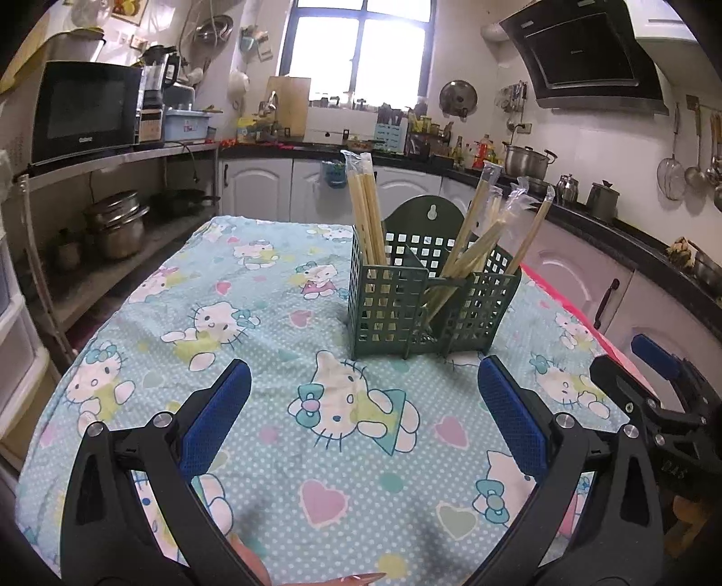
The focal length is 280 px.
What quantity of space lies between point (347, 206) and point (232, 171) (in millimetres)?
674

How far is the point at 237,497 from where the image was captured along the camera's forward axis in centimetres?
13.6

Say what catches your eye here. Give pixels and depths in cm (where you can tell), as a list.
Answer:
- dark green slotted utensil holder (429, 307): 28.1 cm
- microwave (85, 112)
- cartoon-cat cloth (280, 342): 29.0 cm

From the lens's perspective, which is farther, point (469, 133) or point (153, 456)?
point (469, 133)

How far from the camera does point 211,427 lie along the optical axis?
72mm

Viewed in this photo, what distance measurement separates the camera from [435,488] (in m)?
0.161

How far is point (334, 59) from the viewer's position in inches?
61.99

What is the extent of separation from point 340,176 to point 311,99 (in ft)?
3.103

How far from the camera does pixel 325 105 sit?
1689 millimetres

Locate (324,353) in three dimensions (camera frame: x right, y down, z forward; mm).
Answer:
(-38, 69, 284)

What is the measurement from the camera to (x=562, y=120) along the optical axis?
3.372 ft

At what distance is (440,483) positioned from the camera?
0.166 meters

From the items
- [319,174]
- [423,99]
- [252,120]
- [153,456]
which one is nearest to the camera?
[153,456]

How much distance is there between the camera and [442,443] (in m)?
0.199

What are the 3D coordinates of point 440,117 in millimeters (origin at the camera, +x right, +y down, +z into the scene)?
(592, -1259, 1725)

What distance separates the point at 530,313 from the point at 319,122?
73.76 inches

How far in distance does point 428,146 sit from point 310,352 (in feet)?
6.117

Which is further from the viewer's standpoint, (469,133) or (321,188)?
(469,133)
